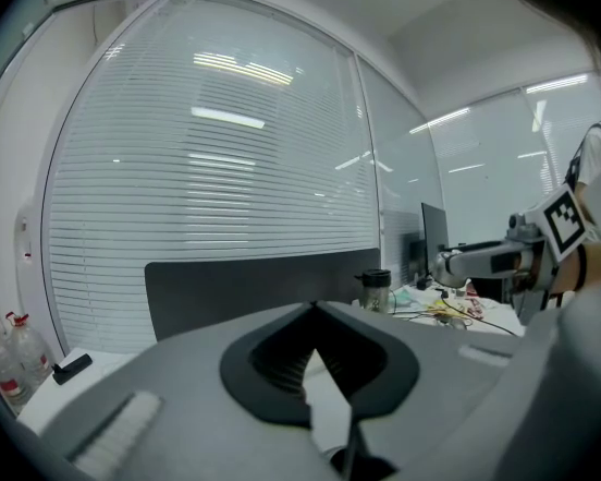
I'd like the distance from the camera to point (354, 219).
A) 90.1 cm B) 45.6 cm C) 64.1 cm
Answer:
C
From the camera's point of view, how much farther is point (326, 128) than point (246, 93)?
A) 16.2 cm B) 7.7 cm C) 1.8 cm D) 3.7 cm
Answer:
A
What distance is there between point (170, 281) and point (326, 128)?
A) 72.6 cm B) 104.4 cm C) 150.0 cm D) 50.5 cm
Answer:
A
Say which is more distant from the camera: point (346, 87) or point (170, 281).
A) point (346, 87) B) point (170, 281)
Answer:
A
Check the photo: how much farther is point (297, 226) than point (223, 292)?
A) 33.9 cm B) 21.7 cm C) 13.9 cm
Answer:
C
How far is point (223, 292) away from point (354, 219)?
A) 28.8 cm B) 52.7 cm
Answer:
B
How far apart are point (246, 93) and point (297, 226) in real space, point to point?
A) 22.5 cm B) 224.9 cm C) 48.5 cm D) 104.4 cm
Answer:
C
